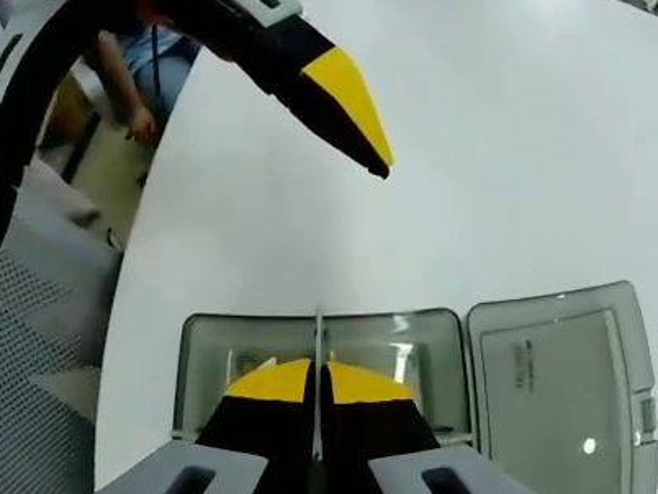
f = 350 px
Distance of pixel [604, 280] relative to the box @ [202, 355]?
23.8 centimeters
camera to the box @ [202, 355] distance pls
14.1 centimeters
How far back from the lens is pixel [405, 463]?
5.9 centimeters
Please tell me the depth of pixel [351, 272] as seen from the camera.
19.3 centimeters
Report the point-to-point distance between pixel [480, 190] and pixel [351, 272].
10.3 centimeters
